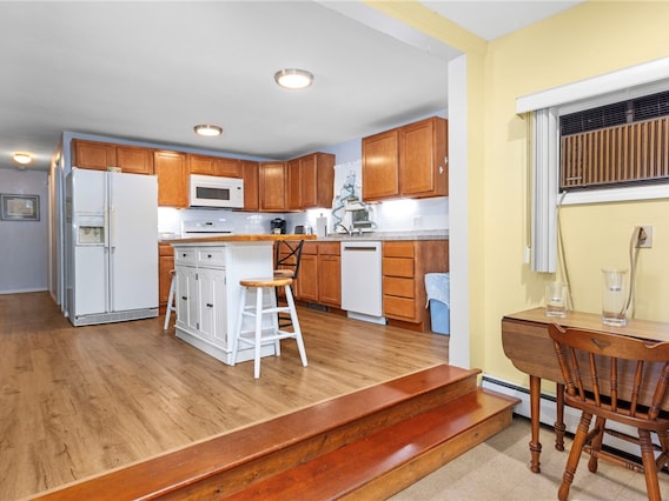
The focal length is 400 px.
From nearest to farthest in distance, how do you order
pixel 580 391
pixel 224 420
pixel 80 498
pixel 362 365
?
1. pixel 80 498
2. pixel 580 391
3. pixel 224 420
4. pixel 362 365

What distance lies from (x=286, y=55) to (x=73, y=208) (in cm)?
293

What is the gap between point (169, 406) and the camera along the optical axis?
2.12m

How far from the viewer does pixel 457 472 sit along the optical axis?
1872 millimetres

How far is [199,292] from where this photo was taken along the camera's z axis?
10.5 ft

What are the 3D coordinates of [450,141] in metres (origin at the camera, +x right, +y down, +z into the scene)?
(0.74, -0.70, 2.57)

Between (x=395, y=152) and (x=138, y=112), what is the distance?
2678mm

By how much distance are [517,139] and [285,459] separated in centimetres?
216

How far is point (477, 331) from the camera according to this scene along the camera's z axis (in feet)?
8.53

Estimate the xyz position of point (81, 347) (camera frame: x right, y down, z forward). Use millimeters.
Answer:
(-2102, 808, 3354)

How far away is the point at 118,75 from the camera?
316 cm

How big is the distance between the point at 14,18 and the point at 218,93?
1484mm

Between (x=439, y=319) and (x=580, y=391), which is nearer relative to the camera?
(x=580, y=391)

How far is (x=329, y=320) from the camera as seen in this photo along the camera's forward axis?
14.3 feet

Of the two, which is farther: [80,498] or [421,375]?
[421,375]

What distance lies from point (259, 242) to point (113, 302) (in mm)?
2468

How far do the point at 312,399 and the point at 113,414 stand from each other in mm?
1006

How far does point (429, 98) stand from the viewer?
3.81m

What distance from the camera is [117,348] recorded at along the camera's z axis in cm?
329

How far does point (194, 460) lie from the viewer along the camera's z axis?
61.1 inches

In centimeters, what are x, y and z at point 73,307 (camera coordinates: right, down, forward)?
(-279, 61, 431)

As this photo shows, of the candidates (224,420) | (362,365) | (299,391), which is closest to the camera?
(224,420)

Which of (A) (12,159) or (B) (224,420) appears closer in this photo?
(B) (224,420)
